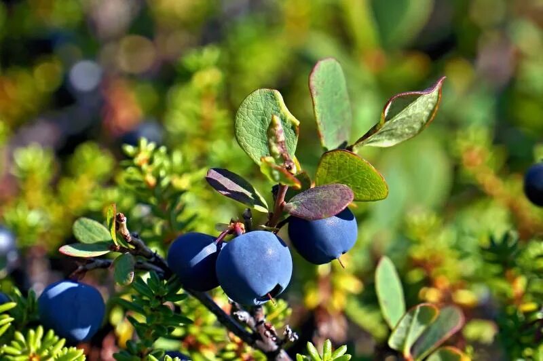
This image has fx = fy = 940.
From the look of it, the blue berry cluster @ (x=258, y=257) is 4.6 inches from the camera.
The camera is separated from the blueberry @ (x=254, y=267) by 4.6 inches.
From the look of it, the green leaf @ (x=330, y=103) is 5.3 inches from the camera.
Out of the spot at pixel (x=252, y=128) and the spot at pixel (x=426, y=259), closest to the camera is the spot at pixel (x=252, y=128).
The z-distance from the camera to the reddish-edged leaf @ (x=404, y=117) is 4.9 inches.
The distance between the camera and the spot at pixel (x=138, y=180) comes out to 5.9 inches.
